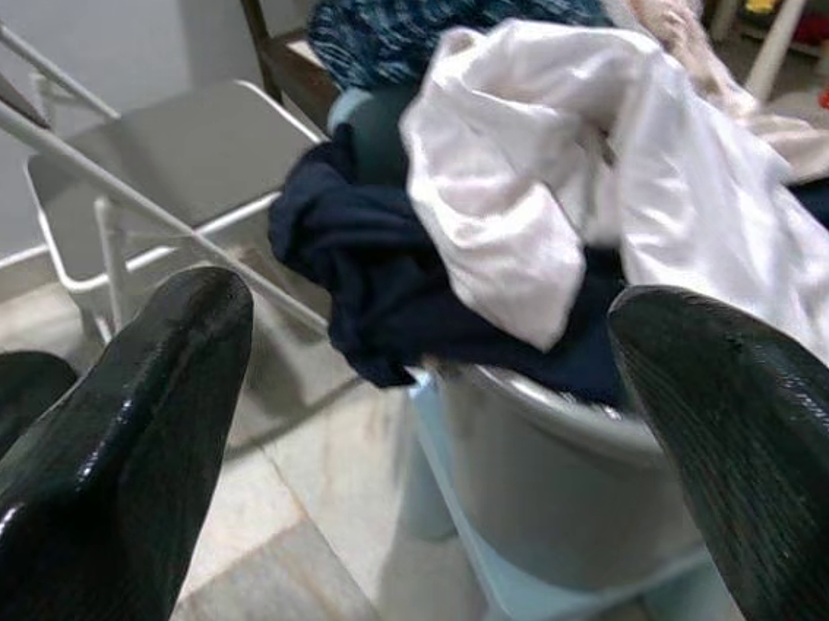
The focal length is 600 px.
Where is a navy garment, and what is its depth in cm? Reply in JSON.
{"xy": [375, 37], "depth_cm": 44.6}
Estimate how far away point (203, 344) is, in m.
0.08
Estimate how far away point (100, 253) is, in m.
0.75
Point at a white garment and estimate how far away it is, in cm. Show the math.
Position in the image: (556, 139)
Edges: (411, 163), (820, 225)
Size in pixels = √((820 − 411)² + (225 − 163)²) = 414 px
Real size ≈ 25.1 cm
Distance from the camera = focal length × real size / size in pixels = 600 × 25.1 / 414 = 36.4 cm
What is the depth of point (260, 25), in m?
1.18
